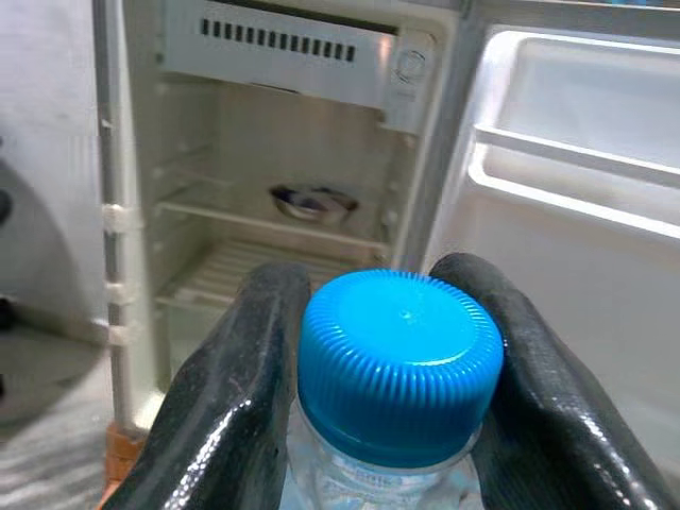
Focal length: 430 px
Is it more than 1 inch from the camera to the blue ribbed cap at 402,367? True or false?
true
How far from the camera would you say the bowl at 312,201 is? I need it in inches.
The camera depth at the bowl at 312,201 is 30.5 inches.
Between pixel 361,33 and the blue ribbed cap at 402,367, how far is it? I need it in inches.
Taking depth into account, the blue ribbed cap at 402,367 and pixel 361,33 are 24.3 inches apart.
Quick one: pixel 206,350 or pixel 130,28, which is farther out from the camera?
Of pixel 130,28 and pixel 206,350, the one with the larger depth is pixel 130,28.
